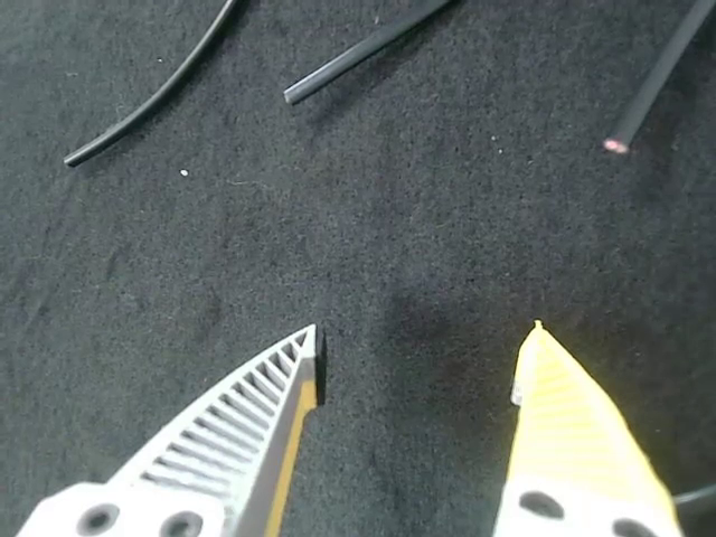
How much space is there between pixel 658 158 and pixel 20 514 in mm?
229

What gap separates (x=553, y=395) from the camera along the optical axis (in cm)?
9.7

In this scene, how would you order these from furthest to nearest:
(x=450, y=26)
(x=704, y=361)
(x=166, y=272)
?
(x=166, y=272), (x=450, y=26), (x=704, y=361)

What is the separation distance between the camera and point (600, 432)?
0.283 ft

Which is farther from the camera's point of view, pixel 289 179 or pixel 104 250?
pixel 104 250

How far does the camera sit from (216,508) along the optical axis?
2.79 inches

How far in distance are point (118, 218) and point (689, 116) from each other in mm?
171

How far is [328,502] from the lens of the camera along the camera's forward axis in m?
0.143

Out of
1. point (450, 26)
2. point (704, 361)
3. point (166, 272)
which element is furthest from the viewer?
point (166, 272)

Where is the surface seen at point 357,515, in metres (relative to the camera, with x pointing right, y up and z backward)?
(0.003, -0.069, -0.140)

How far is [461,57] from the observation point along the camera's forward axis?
0.142 metres

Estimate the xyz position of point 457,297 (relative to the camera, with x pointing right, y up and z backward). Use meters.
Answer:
(0.030, -0.009, -0.136)

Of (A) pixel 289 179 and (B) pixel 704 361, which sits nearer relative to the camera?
(B) pixel 704 361

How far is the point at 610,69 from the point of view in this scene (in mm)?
129

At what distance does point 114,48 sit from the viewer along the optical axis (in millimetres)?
184

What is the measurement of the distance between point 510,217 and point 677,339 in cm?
4.8

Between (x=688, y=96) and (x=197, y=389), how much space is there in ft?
0.513

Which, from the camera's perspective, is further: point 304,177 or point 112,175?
point 112,175

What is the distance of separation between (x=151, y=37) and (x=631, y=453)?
18.5cm

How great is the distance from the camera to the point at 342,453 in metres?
0.143

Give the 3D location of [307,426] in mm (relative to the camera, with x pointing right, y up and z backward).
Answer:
(-11, -47, -147)

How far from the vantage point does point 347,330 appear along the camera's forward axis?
0.477 feet

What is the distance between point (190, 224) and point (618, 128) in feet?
0.415
